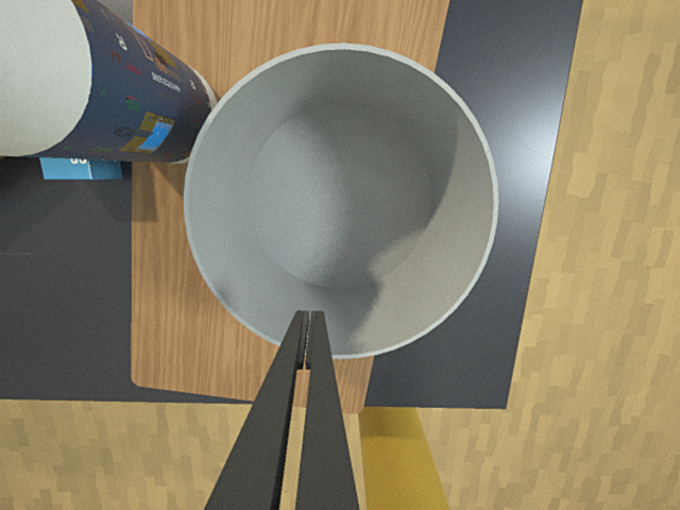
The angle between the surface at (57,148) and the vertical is 0°.
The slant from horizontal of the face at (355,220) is 0°.
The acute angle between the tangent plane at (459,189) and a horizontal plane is 86°.
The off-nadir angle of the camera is 15°.
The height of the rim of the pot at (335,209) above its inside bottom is 85 mm.
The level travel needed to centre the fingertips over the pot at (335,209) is 34 mm.
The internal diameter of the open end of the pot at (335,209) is 144 mm.
